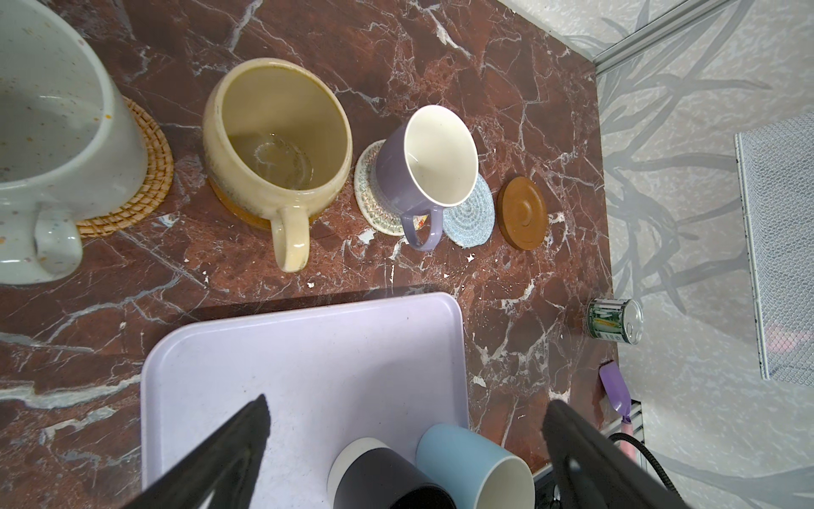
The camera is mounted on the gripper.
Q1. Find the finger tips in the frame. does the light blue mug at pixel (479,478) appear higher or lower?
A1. Lower.

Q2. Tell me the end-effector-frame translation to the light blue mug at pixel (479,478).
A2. 2.5 inches to the right, then 7.3 inches down, then 3.0 inches forward.

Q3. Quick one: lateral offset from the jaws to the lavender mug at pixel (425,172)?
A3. 1.0 inches to the right.

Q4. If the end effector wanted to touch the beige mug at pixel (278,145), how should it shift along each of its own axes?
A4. 4.6 inches to the left, then 2.1 inches up, then 8.5 inches forward.

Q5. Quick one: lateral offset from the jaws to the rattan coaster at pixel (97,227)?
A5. 8.6 inches to the left.

